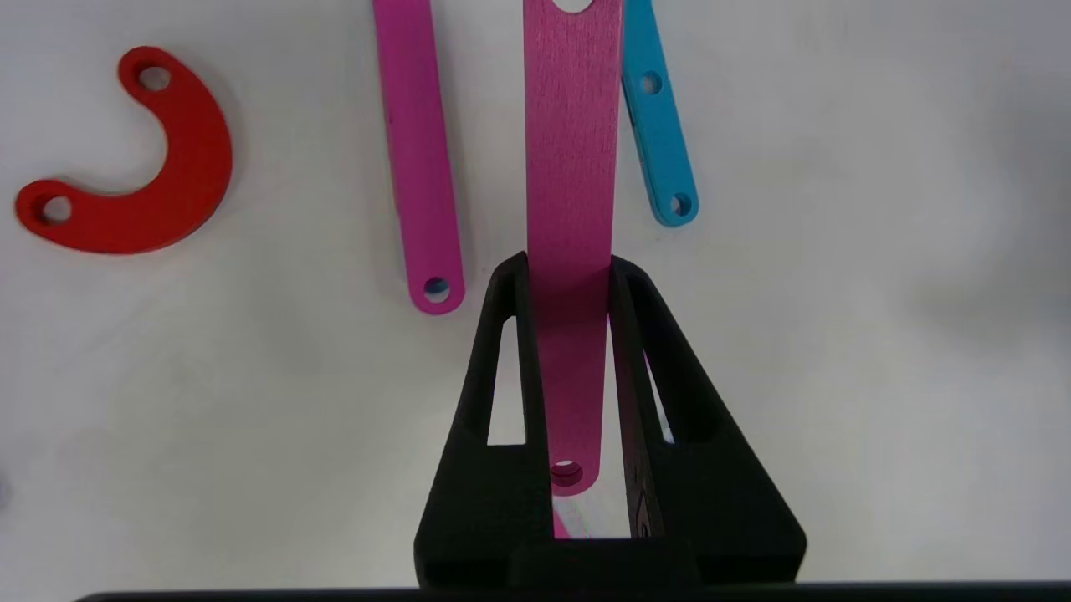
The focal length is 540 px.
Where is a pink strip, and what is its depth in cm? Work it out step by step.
Location: (571, 168)
Edge pixels: (527, 247), (611, 247)
Span in pixels = 611 − 527 = 84 px
True span ≈ 1.8 cm
Distance = focal length × true span ÷ span in pixels = 540 × 1.8 ÷ 84 = 11.6 cm
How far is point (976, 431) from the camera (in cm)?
28.2
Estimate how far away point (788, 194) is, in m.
0.247
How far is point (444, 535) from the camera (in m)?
0.068
